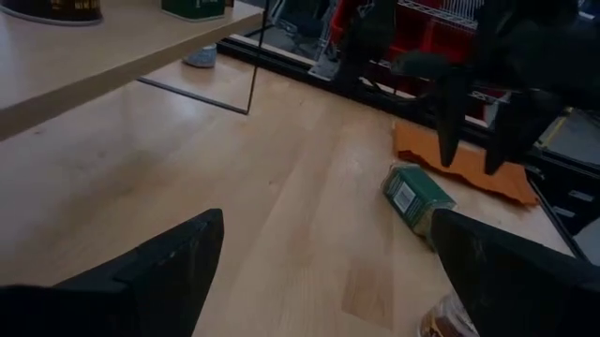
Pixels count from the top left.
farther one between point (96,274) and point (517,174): point (517,174)
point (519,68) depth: 21.8 cm
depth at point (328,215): 33.3 cm
